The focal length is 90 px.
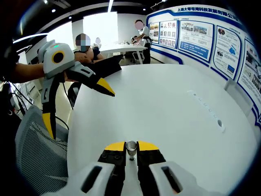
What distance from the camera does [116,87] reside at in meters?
0.421

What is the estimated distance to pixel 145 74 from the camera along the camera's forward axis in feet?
1.732

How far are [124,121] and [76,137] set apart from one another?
0.559ft

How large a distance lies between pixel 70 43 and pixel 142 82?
4.666m

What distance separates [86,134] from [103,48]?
2.780 m

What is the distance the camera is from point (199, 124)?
24.0 centimetres

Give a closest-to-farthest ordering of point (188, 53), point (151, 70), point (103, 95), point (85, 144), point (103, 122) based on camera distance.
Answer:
1. point (85, 144)
2. point (103, 122)
3. point (103, 95)
4. point (151, 70)
5. point (188, 53)

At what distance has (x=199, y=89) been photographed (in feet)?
1.376

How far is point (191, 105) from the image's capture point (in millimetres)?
319

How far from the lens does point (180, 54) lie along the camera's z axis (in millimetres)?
2091

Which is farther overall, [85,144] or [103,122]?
[103,122]

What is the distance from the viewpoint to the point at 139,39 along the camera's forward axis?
6.450 ft

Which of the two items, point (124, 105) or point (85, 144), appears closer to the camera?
point (85, 144)

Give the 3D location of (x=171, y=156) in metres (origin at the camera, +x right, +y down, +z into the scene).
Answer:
(0.104, 0.148, 0.175)

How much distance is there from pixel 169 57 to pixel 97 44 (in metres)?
3.162

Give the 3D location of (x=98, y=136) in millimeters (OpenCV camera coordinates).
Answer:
(-100, 105, 227)

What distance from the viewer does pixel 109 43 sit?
11.190 feet
